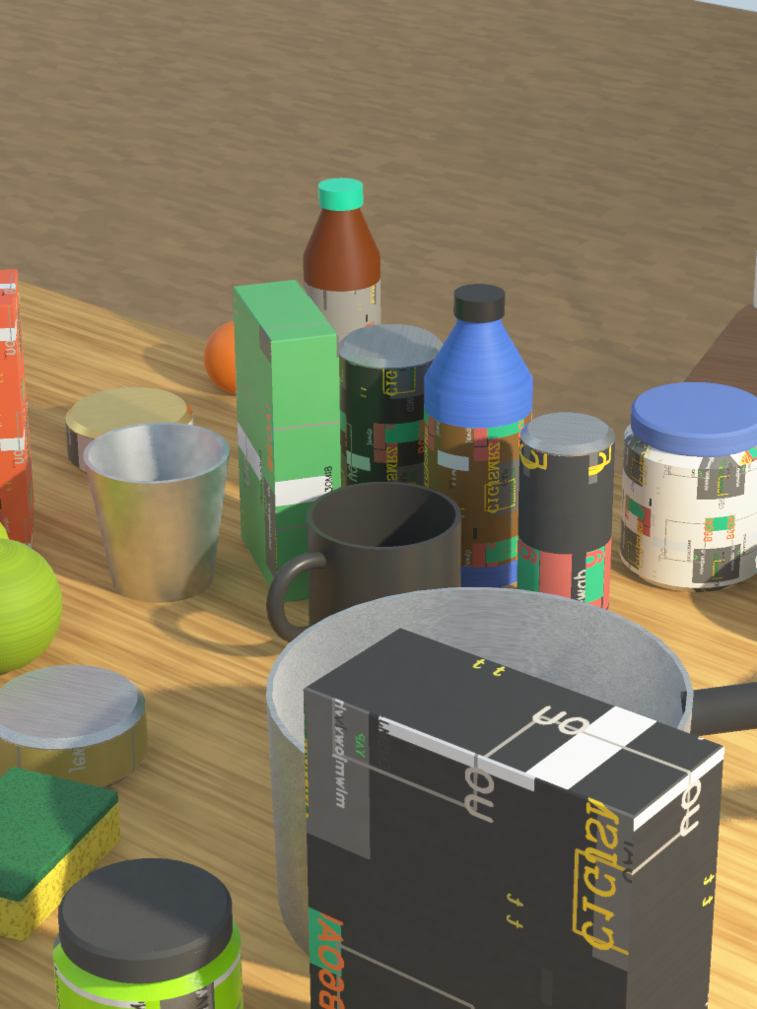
Q: Say the depth of the spot at 187,345.
a) 1.86 m b) 2.62 m
A: a)
Q: Say how far the can at 73,724 is from the bottle at 478,433.
a) 0.15 m b) 0.68 m c) 0.31 m
A: c)
Q: So is the sponge at 48,843 further from the camera than 1.9 m, would you say?
a) Yes b) No
A: b)
Q: Distance from camera to the can at 73,724: does it exceed 1.6 m?
a) No b) Yes
A: a)
Q: Calculate the distance from the cup at 159,515 to the sponge at 48,843.
a) 1.06 m b) 0.56 m c) 0.30 m d) 0.16 m
A: c)
